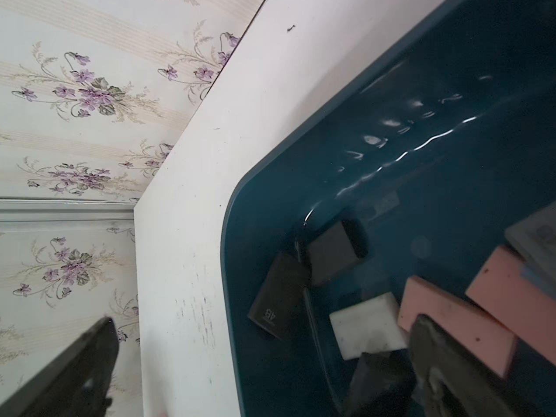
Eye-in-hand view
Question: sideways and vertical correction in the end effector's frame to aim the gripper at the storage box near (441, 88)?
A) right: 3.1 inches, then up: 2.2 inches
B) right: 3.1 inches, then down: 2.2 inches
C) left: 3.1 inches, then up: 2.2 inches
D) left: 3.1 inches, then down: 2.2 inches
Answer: A)

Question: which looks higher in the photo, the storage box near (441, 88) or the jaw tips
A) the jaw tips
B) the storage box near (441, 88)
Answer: B)

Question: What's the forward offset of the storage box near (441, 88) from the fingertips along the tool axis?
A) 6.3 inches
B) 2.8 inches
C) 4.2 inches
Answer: B)

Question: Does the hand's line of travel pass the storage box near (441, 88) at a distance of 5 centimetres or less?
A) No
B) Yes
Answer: A)

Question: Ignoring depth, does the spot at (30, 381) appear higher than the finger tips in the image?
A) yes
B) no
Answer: B)

